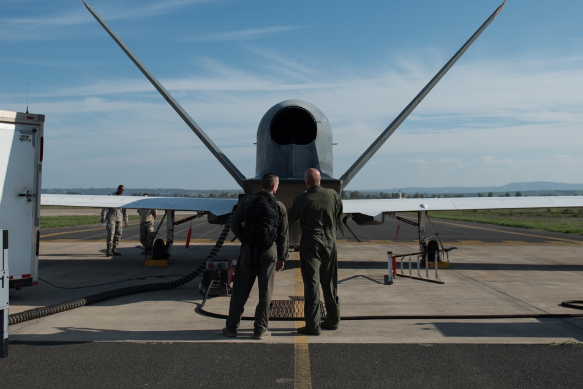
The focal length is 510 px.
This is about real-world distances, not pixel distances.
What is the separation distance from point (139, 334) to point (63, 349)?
0.93 metres

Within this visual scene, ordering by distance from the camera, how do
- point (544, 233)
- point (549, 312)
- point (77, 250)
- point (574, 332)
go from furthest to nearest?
point (544, 233)
point (77, 250)
point (549, 312)
point (574, 332)

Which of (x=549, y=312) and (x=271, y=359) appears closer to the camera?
(x=271, y=359)

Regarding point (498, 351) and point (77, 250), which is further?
point (77, 250)

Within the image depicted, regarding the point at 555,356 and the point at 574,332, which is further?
the point at 574,332

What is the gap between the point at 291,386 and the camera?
15.0 feet

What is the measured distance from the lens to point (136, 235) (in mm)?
26286

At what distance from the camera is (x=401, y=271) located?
11.7 meters

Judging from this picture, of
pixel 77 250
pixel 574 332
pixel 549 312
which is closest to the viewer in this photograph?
pixel 574 332

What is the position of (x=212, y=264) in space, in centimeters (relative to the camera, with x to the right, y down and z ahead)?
(-143, 126, 911)

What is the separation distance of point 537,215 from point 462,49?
50138 millimetres

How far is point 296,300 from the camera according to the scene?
8.71 m

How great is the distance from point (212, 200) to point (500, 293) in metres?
7.69

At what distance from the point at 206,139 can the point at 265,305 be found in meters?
5.86

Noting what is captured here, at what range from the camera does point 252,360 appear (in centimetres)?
533

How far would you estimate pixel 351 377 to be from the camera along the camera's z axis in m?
4.80

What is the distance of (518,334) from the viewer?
6.31m

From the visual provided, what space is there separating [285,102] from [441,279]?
511 cm

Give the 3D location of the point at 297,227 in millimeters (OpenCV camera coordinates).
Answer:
(123, 699, 10685)

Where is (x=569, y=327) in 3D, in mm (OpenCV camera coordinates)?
(3648, 1742, 6629)

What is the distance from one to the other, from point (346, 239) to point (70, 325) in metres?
17.3

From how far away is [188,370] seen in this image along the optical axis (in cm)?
500

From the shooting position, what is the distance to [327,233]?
21.4ft
